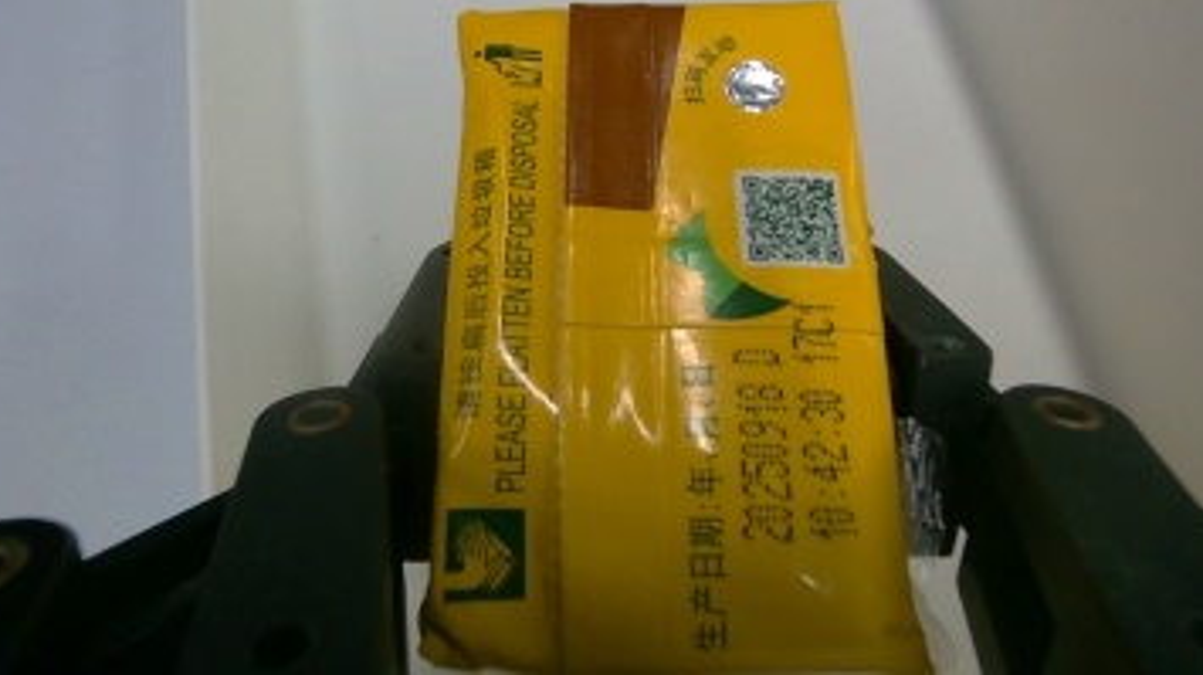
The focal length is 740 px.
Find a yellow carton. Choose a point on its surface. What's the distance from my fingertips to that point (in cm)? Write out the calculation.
Where the fingertips would meet: pixel (666, 310), depth ≈ 11.2 cm
Yellow carton: pixel (672, 530), depth ≈ 6.7 cm
Forward = object depth − fingertip depth = 6.7 − 11.2 = -4.5 cm
Right of the fingertips ≈ -0.3 cm
Down from the fingertips ≈ 1.7 cm
Straight-line distance = √(forward² + right² + down²) = √((-4.5)² + (-0.3)² + 1.7²) = 4.8 cm
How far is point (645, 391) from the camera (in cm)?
7.1
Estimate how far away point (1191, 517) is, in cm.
5.9
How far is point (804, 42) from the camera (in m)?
0.08
